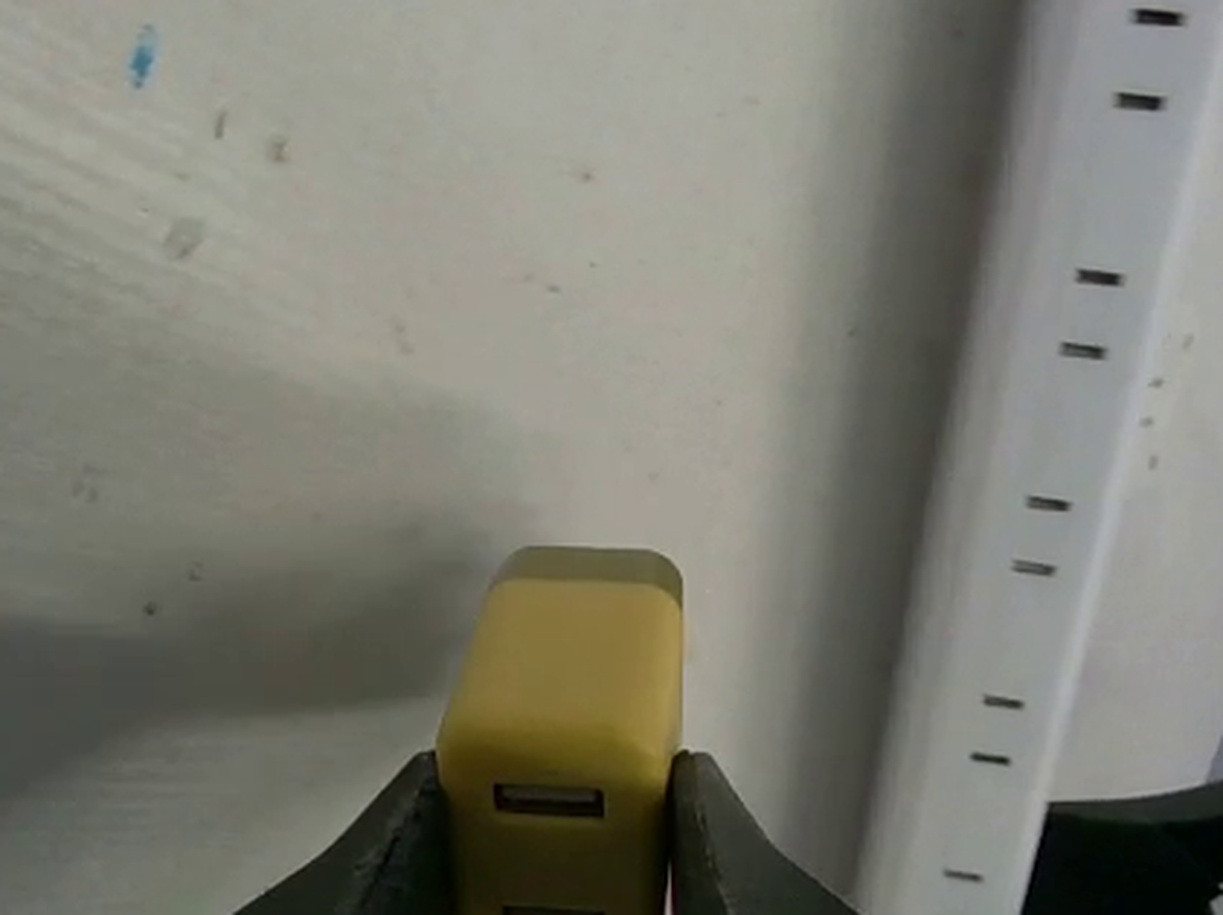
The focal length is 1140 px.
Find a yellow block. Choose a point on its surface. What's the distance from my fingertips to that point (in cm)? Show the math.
Where the fingertips would meet: at (568, 766), depth ~ 14.8 cm
Yellow block: at (565, 716), depth ~ 12.4 cm
Forward = object depth - fingertip depth = 12.4 - 14.8 = -2.4 cm
Right of the fingertips ~ 0.1 cm
Down from the fingertips ~ -0.9 cm
Straight-line distance = sqrt(forward**2 + right**2 + down**2) = sqrt((-2.4)**2 + 0.1**2 + (-0.9)**2) = 2.6 cm
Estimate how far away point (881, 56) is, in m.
0.219
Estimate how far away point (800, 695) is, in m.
0.271
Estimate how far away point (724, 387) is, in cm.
21.4
